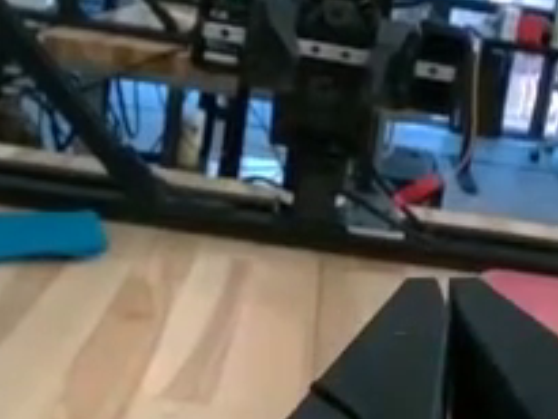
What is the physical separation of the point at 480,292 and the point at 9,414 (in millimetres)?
414

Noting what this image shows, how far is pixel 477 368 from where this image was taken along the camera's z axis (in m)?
0.085

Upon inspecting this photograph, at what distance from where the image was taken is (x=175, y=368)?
541 millimetres

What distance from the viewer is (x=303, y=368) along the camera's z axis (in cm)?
56.0

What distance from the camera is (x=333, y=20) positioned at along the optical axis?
0.591 meters

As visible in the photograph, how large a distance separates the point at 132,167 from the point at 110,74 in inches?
41.32

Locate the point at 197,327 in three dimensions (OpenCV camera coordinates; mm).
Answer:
(-52, 77, 598)

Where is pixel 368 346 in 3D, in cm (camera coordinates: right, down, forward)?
(0.9, 1.3, 8.6)

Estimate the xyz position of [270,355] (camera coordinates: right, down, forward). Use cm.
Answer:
(-0.3, 9.2, 57.1)

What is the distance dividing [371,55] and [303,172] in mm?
205

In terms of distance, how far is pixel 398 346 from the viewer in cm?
8.5

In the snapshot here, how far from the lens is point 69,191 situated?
30.81 inches

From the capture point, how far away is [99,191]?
79.0cm

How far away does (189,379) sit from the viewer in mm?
528

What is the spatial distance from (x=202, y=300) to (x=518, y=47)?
350.1 centimetres

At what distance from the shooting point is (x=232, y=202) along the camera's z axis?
803mm
